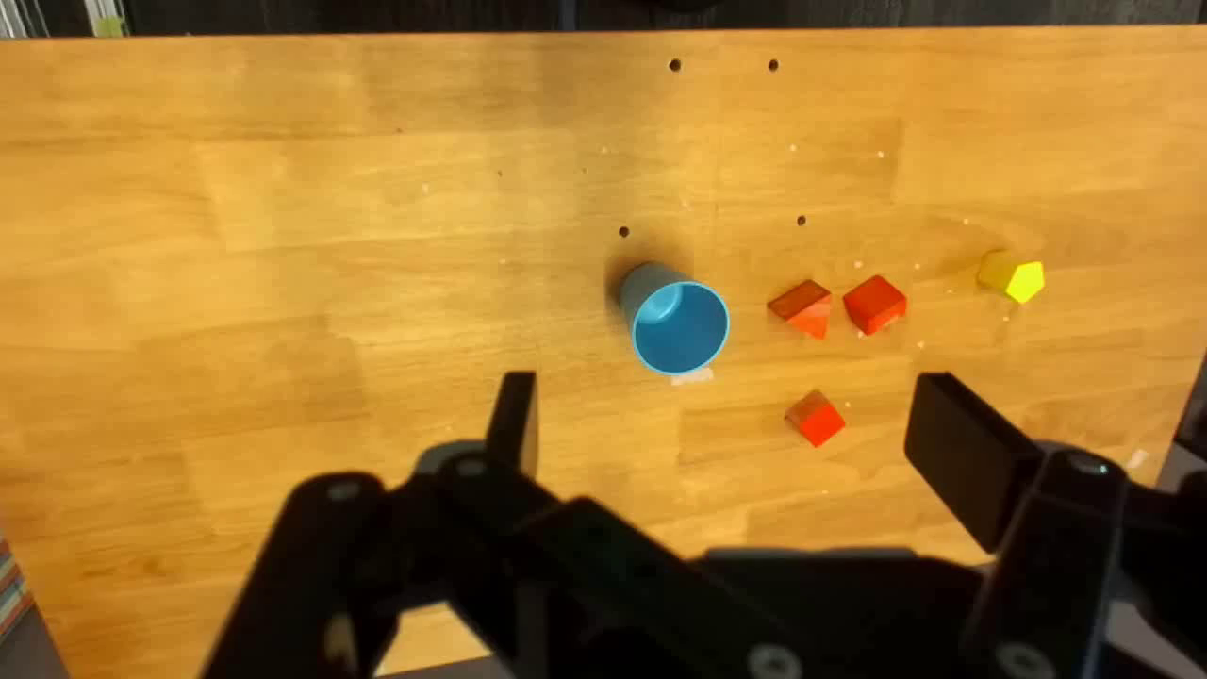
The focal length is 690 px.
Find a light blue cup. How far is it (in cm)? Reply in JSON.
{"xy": [676, 314], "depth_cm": 59.9}
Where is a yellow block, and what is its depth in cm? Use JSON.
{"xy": [1012, 274], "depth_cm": 64.3}
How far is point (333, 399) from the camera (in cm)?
58.1
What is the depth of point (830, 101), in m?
0.572
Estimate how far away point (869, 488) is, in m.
0.732
